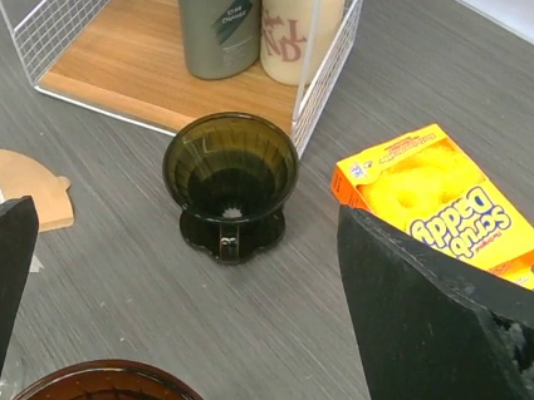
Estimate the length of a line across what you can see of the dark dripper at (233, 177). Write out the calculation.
True size ≈ 11.9 cm
Opposite edges: (212, 114), (258, 251)
Apparent size = √((258 - 212)² + (251 - 114)²) = 145 px
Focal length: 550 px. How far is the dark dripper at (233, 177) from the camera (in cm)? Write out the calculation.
Depth = focal length · true size / apparent size = 550 · 11.9 / 145 = 45.1 cm
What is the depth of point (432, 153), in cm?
46.4
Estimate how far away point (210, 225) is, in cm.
44.5
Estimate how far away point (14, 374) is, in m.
0.42
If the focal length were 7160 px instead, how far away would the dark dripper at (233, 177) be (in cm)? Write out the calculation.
Depth = focal length · true size / apparent size = 7160 · 11.9 / 145 = 587.6 cm
